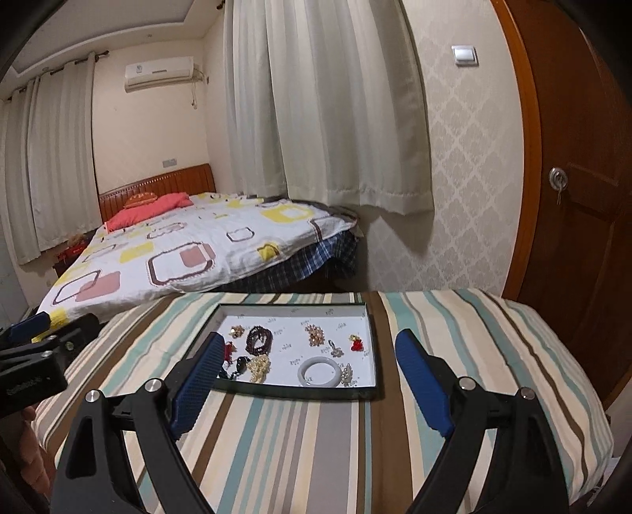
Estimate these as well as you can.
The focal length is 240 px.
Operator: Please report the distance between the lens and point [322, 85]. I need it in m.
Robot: Point [322, 85] sits about 0.816 metres away.
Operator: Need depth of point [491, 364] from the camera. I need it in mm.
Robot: About 316 millimetres.
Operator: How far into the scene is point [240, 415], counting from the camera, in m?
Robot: 0.303 metres.
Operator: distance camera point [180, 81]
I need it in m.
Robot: That's 1.881 metres.
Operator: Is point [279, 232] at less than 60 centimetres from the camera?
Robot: Nope
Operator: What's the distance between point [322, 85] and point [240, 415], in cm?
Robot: Approximately 114.1 centimetres.
